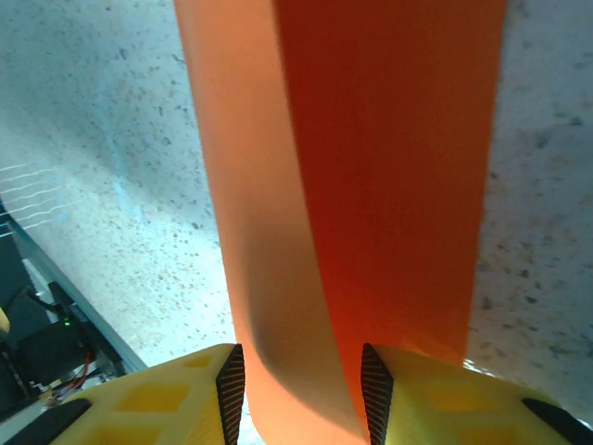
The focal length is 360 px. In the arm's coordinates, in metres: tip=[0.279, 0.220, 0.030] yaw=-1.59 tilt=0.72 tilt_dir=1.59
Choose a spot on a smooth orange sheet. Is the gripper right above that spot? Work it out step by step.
Smooth orange sheet: at (345, 110)
Going straight down, the gripper lands at: (352, 316)
Error right in the image ≈ -0.005 m
Error up in the image ≈ 0.059 m
Image right, in the arm's axes = (cos(yaw), sin(yaw)) = (cos(-1.59), sin(-1.59)) = (-0.019, -1.000)
Image up, in the arm's axes = (-sin(yaw), cos(yaw)) = (1.000, -0.019)
Move = error right × image right + error up × image up = -0.005 × (-0.019, -1.000) + 0.059 × (1.000, -0.019) = (0.059, 0.004) m
New position = tip + move = (0.279, 0.220) + (0.059, 0.004) = (0.338, 0.224) m
Length of the move = √(0.059² + 0.004²) = 0.059 m
Lined up (within 0.02 m)? 0.059 ≥ 0.02, so no
